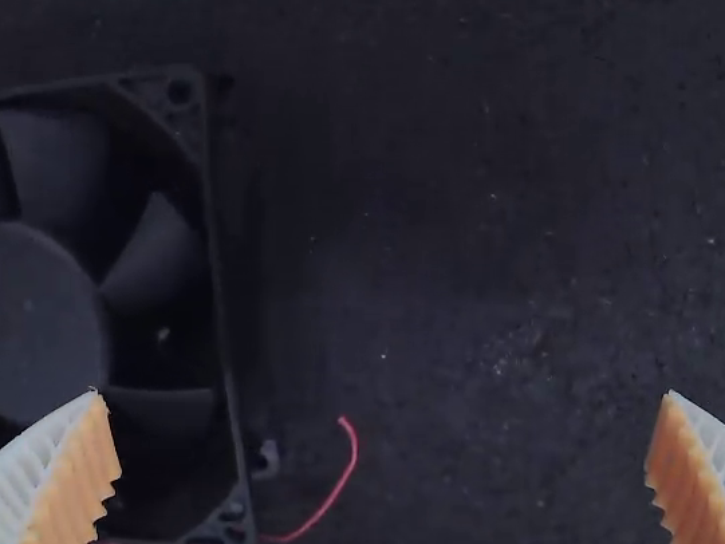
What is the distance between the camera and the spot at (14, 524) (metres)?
0.091 m
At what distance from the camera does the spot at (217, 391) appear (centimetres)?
14.1 cm
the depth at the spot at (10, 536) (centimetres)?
8.8 cm
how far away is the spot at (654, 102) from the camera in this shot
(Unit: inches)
5.7 in
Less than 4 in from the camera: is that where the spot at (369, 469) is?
no
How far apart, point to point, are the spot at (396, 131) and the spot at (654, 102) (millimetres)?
57 mm
